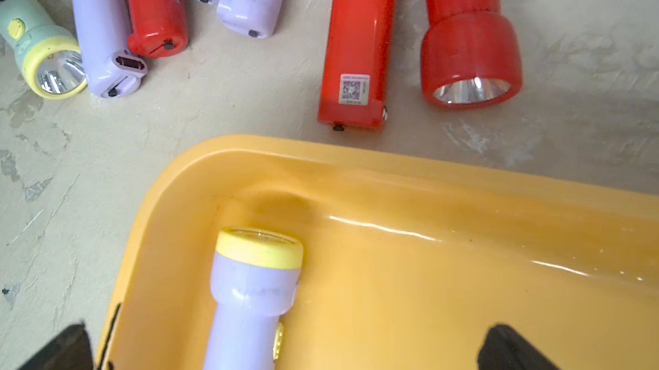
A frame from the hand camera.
To get the red flashlight near (x=471, y=61) sliding away from the pale green flashlight near (x=46, y=48), which side of it do I hit, left or right, camera view? Format: JSON
Answer: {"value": "left"}
A person stands in front of the camera, facing it. Which of their hands, right or left, is nearer to the pale green flashlight near (x=46, y=48)? Format: JSON
Answer: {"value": "right"}
Between saying the red flashlight near (x=471, y=61) is on the photo's right and saying it is on the photo's left, which is the mistake, the first or the second? Format: JSON
Answer: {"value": "the second"}
Does the pale green flashlight near (x=46, y=48) fail to be nearer the lens than the red flashlight near (x=471, y=61)? Format: JSON
Answer: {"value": "yes"}
Suppose a depth sensor read the pale green flashlight near (x=46, y=48) as exactly as far away as the red flashlight near (x=471, y=61), and the reading for the red flashlight near (x=471, y=61) was accurate. Was the reading for the pale green flashlight near (x=46, y=48) too low or too high? Format: JSON
Answer: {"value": "too low"}
